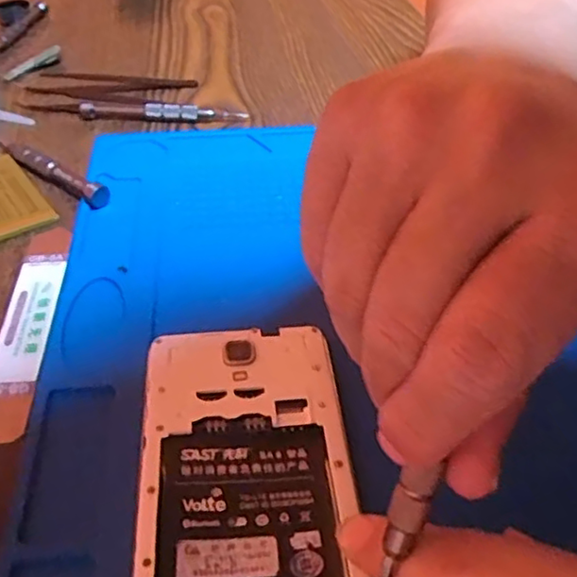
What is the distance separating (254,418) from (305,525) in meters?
0.041

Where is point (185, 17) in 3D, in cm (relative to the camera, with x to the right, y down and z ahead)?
(-8.9, -23.3, 54.2)

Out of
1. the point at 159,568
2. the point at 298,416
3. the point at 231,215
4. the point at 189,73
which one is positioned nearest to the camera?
the point at 159,568

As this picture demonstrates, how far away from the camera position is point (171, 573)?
192 millimetres

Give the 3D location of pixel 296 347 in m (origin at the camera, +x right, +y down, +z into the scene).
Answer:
(0.003, 0.023, 0.254)

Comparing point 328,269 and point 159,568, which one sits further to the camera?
point 159,568

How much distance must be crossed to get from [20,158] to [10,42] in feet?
0.594

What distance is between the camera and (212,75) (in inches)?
18.04

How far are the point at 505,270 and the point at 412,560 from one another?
84 millimetres

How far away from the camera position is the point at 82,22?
0.543 m

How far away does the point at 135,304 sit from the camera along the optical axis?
0.930 feet

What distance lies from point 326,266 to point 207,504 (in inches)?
3.65

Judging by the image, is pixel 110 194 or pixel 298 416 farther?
pixel 110 194

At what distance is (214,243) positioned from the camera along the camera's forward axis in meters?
0.317

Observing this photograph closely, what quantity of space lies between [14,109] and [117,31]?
0.151 metres

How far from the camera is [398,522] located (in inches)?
6.71

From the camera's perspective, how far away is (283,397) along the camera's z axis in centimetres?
23.7

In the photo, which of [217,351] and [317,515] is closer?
[317,515]

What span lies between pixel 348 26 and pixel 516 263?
463mm

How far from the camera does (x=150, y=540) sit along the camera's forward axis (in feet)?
0.649

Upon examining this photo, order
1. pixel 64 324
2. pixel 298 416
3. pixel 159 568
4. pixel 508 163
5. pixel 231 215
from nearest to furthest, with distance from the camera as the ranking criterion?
pixel 508 163
pixel 159 568
pixel 298 416
pixel 64 324
pixel 231 215

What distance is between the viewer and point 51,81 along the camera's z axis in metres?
0.434

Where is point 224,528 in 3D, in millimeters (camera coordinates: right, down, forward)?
(-20, 74, 204)
